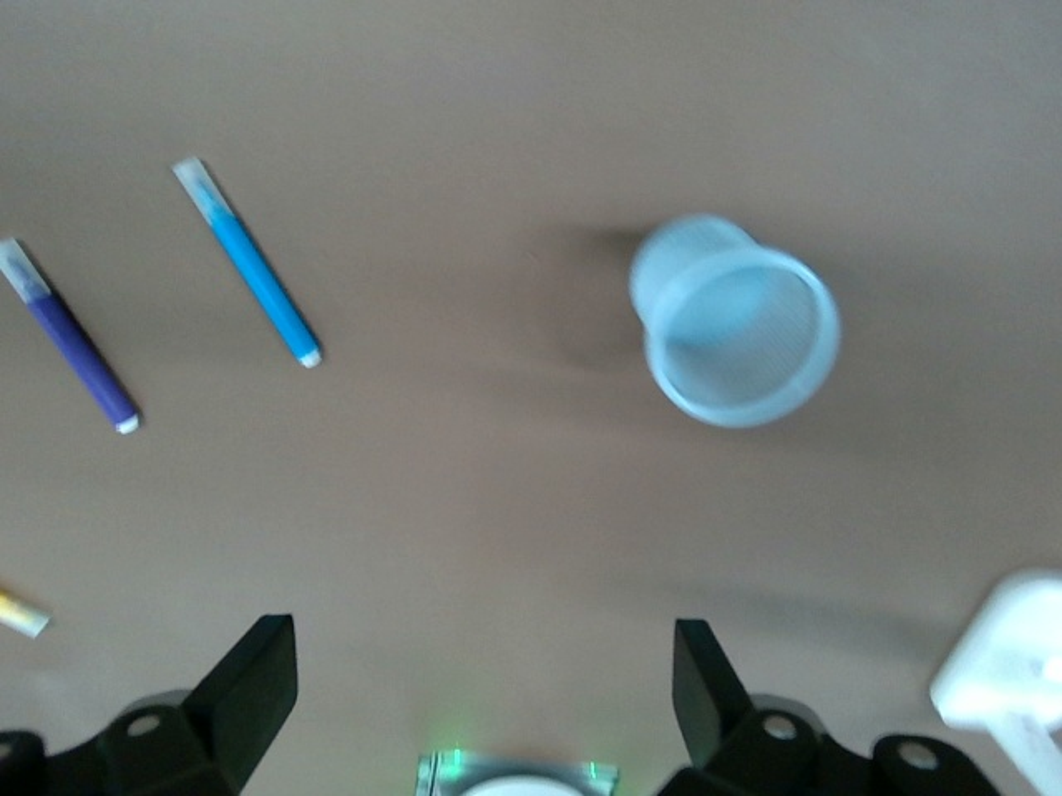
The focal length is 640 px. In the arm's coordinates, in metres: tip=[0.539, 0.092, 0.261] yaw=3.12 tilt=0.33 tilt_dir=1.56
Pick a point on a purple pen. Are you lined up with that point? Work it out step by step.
Purple pen: pixel (50, 310)
Where the gripper would land: (510, 310)
Error right in the image: about -0.284 m
Error up in the image: about 0.006 m
Image right, in the arm's axes = (cos(yaw), sin(yaw)) = (cos(3.12), sin(3.12)) = (-1.000, 0.022)
Image up, in the arm's axes = (-sin(yaw), cos(yaw)) = (-0.022, -1.000)
Move = error right * image right + error up * image up = -0.284 * (-1.000, 0.022) + 0.006 * (-0.022, -1.000) = (0.284, -0.012) m
New position = tip + move = (0.539, 0.092) + (0.284, -0.012) = (0.823, 0.080) m
Length of the move = sqrt(0.284^2 + (-0.012)^2) = 0.284 m
Lined up (within 0.02 m)? 0.284 >= 0.02, so no
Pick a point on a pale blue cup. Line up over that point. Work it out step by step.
Pale blue cup: pixel (739, 319)
Where the gripper would land: (510, 310)
Error right in the image: about 0.143 m
Error up in the image: about -0.004 m
Image right, in the arm's axes = (cos(yaw), sin(yaw)) = (cos(3.12), sin(3.12)) = (-1.000, 0.022)
Image up, in the arm's axes = (-sin(yaw), cos(yaw)) = (-0.022, -1.000)
Move = error right * image right + error up * image up = 0.143 * (-1.000, 0.022) + (-0.004) * (-0.022, -1.000) = (-0.143, 0.007) m
New position = tip + move = (0.539, 0.092) + (-0.143, 0.007) = (0.396, 0.099) m
Length of the move = sqrt((-0.143)^2 + 0.007^2) = 0.143 m
Lined up to begin with (within 0.02 m)? 0.143 >= 0.02, so no
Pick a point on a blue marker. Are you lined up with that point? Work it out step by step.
Blue marker: pixel (229, 232)
Where the gripper would land: (510, 310)
Error right in the image: about -0.163 m
Error up in the image: about 0.052 m
Image right, in the arm's axes = (cos(yaw), sin(yaw)) = (cos(3.12), sin(3.12)) = (-1.000, 0.022)
Image up, in the arm's axes = (-sin(yaw), cos(yaw)) = (-0.022, -1.000)
Move = error right * image right + error up * image up = -0.163 * (-1.000, 0.022) + 0.052 * (-0.022, -1.000) = (0.162, -0.056) m
New position = tip + move = (0.539, 0.092) + (0.162, -0.056) = (0.701, 0.036) m
Length of the move = sqrt(0.162^2 + (-0.056)^2) = 0.171 m
Lined up (within 0.02 m)? 0.171 >= 0.02, so no
